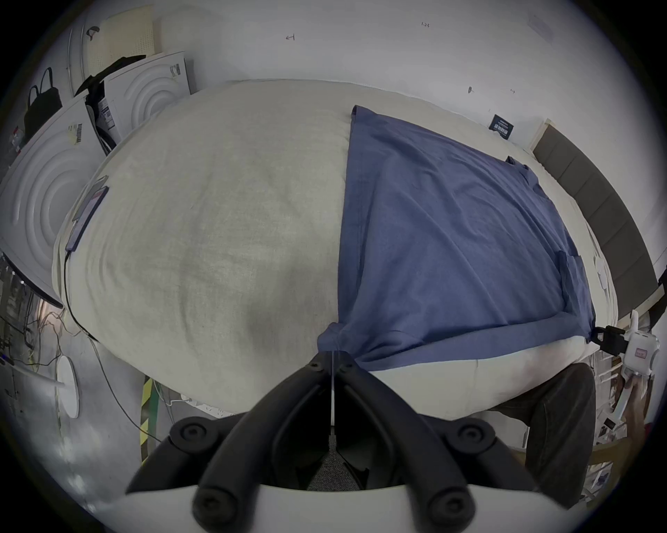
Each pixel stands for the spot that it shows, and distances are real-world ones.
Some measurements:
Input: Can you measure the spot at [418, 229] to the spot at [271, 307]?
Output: Going straight from the spot at [418, 229] to the spot at [271, 307] covers 17.5 centimeters.
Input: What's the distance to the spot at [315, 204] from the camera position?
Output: Judging by eye, the spot at [315, 204] is 21.0 centimeters from the camera.
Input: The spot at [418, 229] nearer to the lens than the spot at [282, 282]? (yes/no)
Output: No
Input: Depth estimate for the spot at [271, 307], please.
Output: The photo places the spot at [271, 307] at a depth of 16.1 centimeters.
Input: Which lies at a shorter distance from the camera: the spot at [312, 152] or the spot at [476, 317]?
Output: The nearer to the camera, of the spot at [312, 152] and the spot at [476, 317], is the spot at [476, 317].
